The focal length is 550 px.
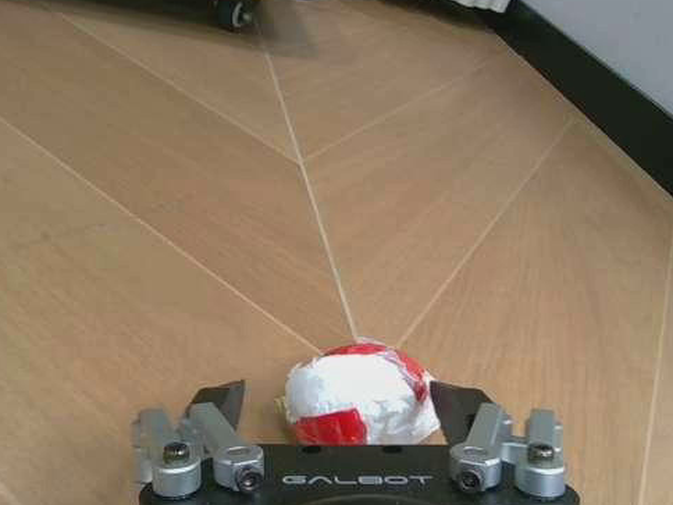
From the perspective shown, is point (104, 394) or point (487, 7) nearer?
point (104, 394)

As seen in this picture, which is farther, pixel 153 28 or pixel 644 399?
pixel 153 28

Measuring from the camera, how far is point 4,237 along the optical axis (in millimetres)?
268

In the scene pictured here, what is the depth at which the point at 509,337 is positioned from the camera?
34.0cm

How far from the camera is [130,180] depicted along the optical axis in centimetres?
33.3

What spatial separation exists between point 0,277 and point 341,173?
248 millimetres

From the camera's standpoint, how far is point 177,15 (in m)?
0.55

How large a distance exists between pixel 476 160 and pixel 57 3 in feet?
1.32

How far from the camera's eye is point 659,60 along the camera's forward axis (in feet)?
2.11

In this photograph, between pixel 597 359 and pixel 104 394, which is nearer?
pixel 104 394

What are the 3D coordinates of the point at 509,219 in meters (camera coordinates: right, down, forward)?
(0.141, -0.027, 0.452)

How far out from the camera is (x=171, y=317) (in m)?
0.27

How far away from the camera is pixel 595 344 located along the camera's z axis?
1.192 ft

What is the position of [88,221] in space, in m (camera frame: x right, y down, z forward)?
(-0.137, -0.017, 0.295)

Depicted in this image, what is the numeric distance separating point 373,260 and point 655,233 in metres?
0.32

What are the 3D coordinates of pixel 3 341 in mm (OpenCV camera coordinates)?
(-144, 39, 227)

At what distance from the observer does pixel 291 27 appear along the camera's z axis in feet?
2.05

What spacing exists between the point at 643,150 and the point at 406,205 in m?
0.38

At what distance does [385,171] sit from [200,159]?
0.15m

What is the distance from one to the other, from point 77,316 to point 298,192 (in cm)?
18.0

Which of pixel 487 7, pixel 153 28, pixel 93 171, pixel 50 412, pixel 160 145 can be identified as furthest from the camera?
pixel 487 7

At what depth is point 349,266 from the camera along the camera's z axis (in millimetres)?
343

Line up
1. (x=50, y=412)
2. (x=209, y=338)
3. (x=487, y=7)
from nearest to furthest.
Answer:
(x=50, y=412) → (x=209, y=338) → (x=487, y=7)
